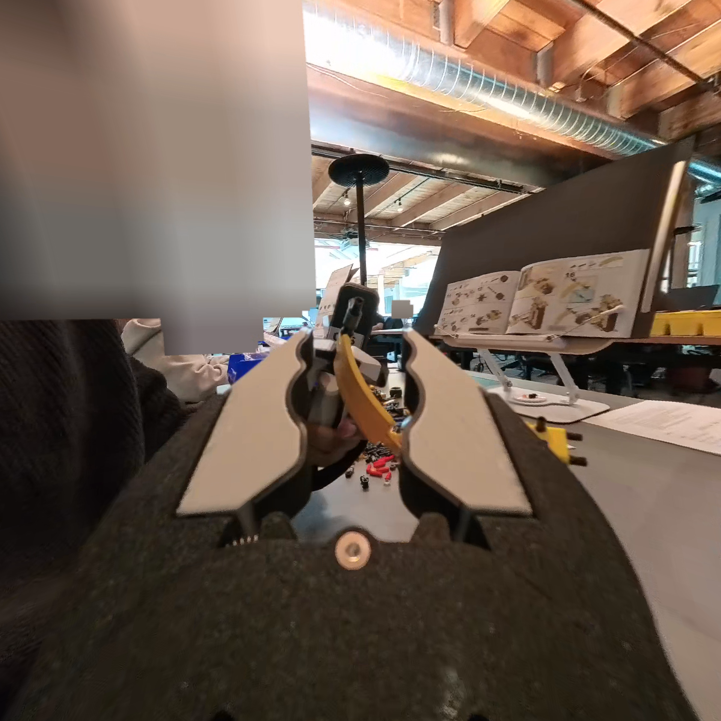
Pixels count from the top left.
Q1. If I'm looking through this camera, how far away is the booklet stand at 518,240?
A1. The camera is 0.58 metres from the booklet stand at 518,240.

Q2. Need depth of the point at 498,331 from the camera.
A2. Somewhere near 0.56 metres.

Q3. which one is more distant the paper sheet at 663,421 or the yellow panel at 364,398
A3. I think the paper sheet.

Q4. is the point at 645,33 further away than 5 metres from cam
Write 1 for yes and 0 for no.
A4. 0

Q5. How far does the point at 670,134 lie from the point of view of this shot?
A5. 3.99 metres, roughly.

Q6. What's the camera's distance to the point at 362,272?
A6. Roughly 2.08 metres.

Q7. Out of the point at 491,174 and the point at 383,110, which one is the farther away?
A7. My answer is the point at 491,174.

